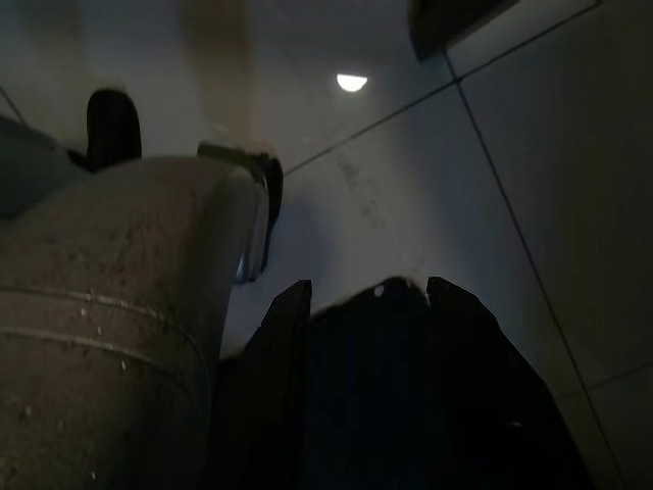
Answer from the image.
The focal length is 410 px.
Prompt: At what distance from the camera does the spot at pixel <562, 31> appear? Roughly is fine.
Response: Approximately 580 mm.

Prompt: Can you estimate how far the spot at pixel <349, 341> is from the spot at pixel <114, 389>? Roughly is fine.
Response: Estimated: 615 mm.

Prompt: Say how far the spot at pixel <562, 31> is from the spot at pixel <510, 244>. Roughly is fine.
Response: It comes to 314 mm.

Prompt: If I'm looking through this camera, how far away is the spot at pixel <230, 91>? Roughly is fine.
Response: The spot at pixel <230, 91> sits about 591 mm away.

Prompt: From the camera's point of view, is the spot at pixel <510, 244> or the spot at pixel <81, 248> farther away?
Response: I'd go with the spot at pixel <510, 244>.

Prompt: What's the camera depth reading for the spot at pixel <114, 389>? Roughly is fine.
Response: 95 mm.

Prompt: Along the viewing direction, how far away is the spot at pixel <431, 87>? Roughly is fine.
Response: The camera is 604 mm from the spot at pixel <431, 87>.

